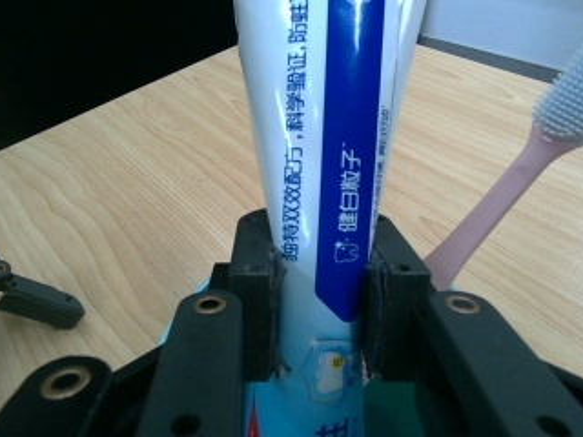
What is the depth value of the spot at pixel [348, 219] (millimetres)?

The depth of the spot at pixel [348, 219] is 76 mm.

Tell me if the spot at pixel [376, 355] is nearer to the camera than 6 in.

yes

